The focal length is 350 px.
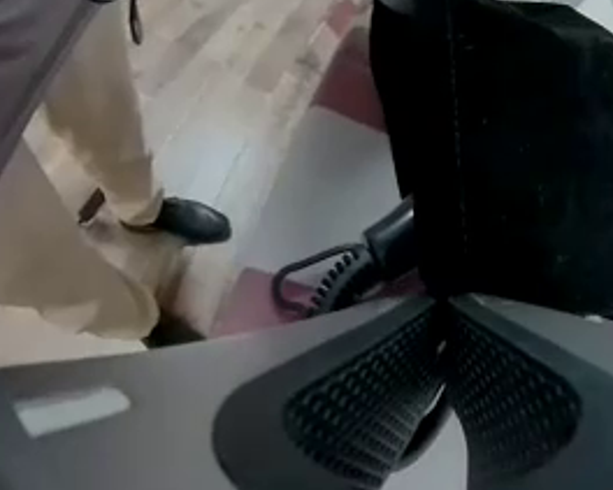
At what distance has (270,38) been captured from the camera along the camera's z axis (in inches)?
46.54

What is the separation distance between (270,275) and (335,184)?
1.95 inches

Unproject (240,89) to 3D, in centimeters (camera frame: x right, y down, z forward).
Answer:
(-23.4, -47.4, 110.3)

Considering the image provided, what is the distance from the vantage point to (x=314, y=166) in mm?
166

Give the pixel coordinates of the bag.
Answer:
[525, 121]

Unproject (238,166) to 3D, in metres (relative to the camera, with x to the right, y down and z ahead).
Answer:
(-0.196, -0.211, 1.023)

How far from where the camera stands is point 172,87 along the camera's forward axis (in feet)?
3.55

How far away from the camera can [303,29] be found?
47.71 inches

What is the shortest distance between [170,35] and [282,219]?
130.1 centimetres

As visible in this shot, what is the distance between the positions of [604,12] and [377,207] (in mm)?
819

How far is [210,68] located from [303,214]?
1.15 meters

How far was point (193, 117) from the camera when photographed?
105.9 cm

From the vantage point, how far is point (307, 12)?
1.24m

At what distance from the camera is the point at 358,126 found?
0.18m

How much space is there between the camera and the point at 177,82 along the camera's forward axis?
1.09m
